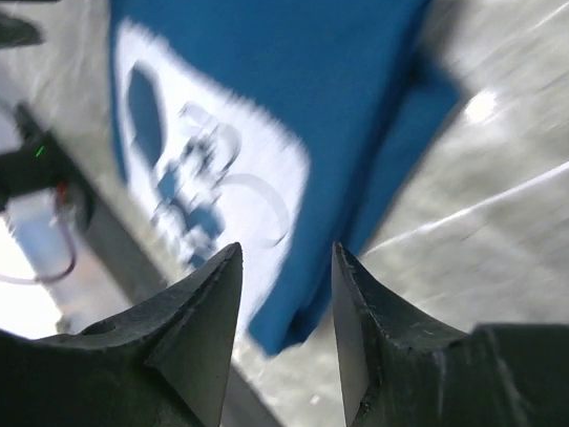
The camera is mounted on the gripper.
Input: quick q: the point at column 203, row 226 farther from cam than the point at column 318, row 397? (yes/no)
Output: no
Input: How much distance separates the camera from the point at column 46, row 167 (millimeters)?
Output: 525
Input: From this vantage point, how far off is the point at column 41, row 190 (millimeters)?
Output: 533
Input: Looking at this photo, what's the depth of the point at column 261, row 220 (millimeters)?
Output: 231
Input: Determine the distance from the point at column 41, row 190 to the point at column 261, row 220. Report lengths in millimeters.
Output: 425
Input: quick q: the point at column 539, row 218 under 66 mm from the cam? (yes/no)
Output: no
